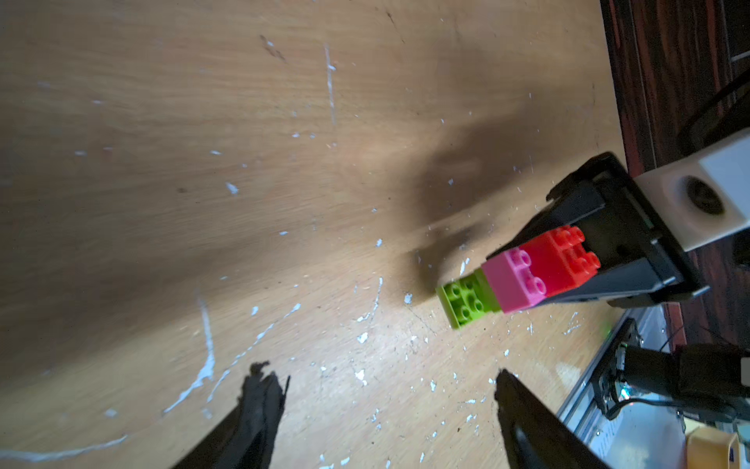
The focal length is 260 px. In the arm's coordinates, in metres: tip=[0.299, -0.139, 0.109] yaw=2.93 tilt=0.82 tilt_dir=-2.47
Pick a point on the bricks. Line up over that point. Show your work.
Bricks: pixel (515, 280)
Going straight down, the gripper lands at: (301, 335)
Offset right in the picture ≈ 0.108 m
Offset up in the picture ≈ 0.034 m
Picture right, in the arm's axes = (cos(yaw), sin(yaw)) = (cos(2.93), sin(2.93)) = (-0.978, 0.210)
Picture up, in the arm's axes = (-sin(yaw), cos(yaw)) = (-0.210, -0.978)
Move = offset right × picture right + offset up × picture up = 0.108 × (-0.978, 0.210) + 0.034 × (-0.210, -0.978) = (-0.113, -0.011) m
New position = tip + move = (0.299, -0.139) + (-0.113, -0.011) = (0.186, -0.150) m
Distance to move = √((-0.113)² + (-0.011)²) = 0.114 m
Lined up already (within 0.02 m)? 0.114 ≥ 0.02, so no
